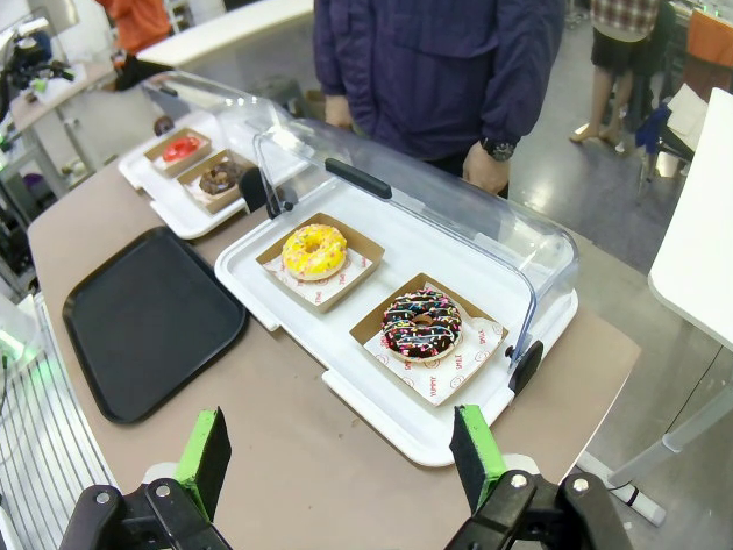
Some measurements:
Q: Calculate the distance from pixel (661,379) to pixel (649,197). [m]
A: 1.167 m.
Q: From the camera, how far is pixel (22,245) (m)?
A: 1.698 m.
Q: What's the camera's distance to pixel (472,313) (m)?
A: 0.493 m.
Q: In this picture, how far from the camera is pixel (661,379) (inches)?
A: 49.6 in.
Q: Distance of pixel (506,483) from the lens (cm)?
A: 8.7 cm.
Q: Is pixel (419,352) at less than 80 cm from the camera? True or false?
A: True.
